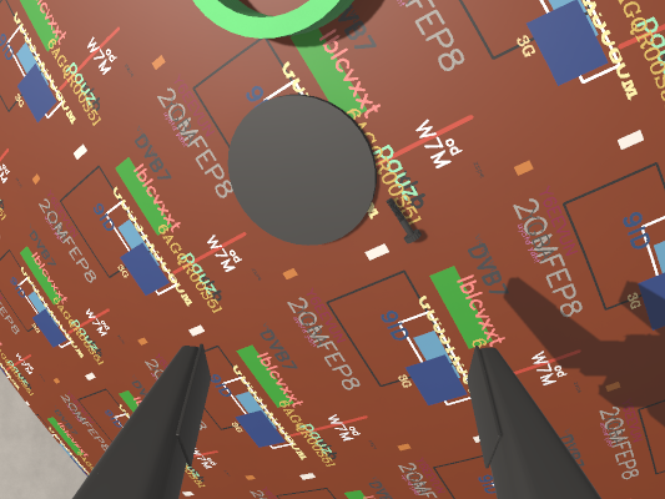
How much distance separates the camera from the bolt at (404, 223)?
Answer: 281 mm
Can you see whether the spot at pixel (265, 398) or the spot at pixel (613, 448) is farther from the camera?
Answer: the spot at pixel (265, 398)
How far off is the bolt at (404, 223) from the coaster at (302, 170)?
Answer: 63 mm
